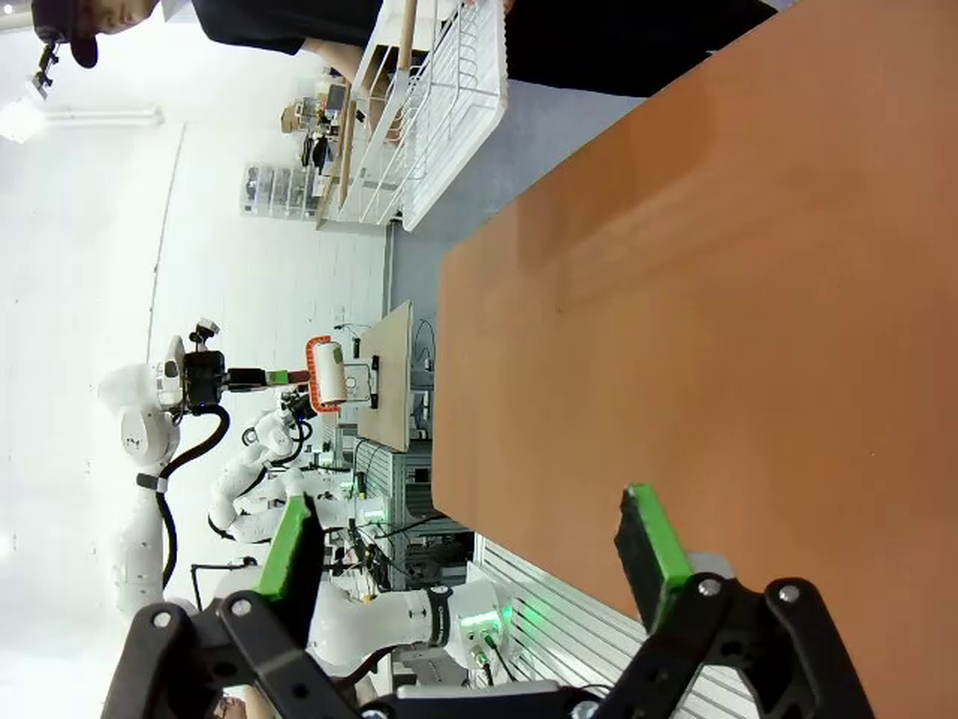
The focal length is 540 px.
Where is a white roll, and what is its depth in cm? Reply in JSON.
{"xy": [327, 355], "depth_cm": 90.4}
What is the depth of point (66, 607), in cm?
248.8
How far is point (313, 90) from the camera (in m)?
3.11
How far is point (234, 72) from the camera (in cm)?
282.7
